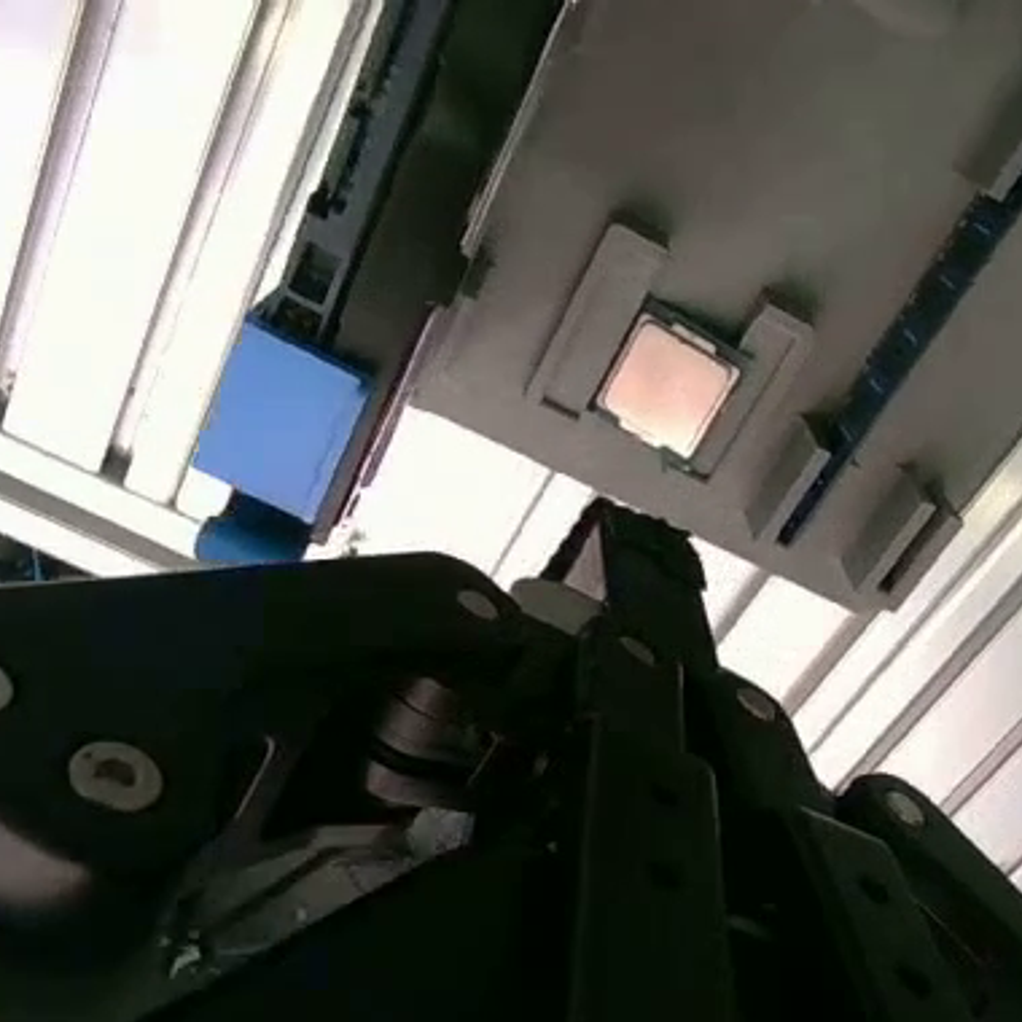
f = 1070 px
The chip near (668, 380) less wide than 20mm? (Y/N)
N
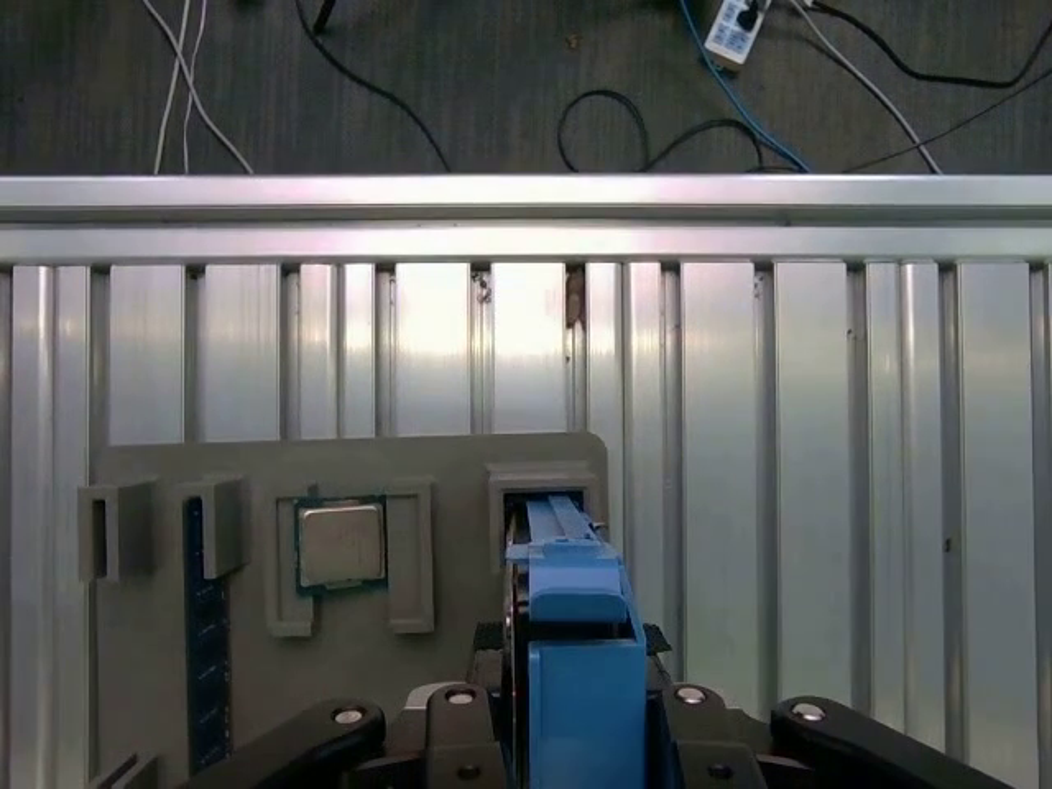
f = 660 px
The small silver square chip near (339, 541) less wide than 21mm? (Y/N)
N
